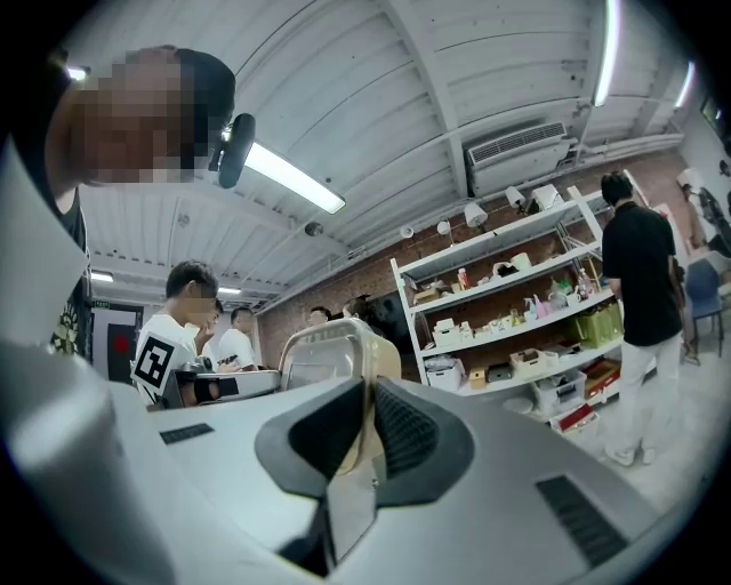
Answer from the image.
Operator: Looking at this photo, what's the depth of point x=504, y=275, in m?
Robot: about 1.25 meters
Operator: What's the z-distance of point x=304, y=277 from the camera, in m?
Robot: about 3.52 meters
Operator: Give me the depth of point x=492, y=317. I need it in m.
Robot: about 1.68 meters
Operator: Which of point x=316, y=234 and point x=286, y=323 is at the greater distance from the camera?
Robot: point x=286, y=323
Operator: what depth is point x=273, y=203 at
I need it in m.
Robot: about 1.65 meters
